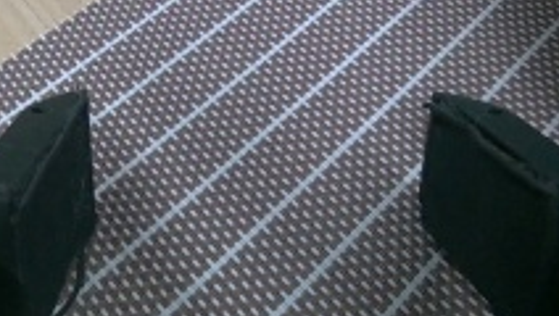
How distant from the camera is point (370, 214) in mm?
111

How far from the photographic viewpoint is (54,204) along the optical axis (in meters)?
0.07

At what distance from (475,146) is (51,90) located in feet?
0.27

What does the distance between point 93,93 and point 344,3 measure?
6.0cm

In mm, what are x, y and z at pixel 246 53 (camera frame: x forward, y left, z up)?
(123, 7, 23)

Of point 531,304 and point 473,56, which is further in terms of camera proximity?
point 473,56

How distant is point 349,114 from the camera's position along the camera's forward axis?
11.9 centimetres

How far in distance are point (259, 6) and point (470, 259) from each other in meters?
0.07

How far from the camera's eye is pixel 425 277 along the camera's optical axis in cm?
10.7

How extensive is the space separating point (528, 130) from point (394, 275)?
0.04 m

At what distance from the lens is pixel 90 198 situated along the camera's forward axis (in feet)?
0.33

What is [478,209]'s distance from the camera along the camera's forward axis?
0.267ft

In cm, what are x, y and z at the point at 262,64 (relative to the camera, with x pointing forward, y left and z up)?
(12.2, 0.4, 2.0)

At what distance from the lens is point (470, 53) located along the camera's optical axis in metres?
0.13

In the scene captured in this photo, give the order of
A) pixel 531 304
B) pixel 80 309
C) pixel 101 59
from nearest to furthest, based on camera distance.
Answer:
pixel 531 304 → pixel 80 309 → pixel 101 59

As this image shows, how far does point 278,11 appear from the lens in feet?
0.42

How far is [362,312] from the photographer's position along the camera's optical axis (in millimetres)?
104

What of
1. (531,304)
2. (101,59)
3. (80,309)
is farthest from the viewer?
(101,59)

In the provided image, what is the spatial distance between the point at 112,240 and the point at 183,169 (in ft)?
0.06

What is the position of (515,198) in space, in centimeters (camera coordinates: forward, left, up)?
(7.4, -2.8, -0.5)

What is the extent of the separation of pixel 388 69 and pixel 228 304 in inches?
2.34

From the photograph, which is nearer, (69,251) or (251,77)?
(69,251)

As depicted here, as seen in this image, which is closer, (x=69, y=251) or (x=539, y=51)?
(x=69, y=251)
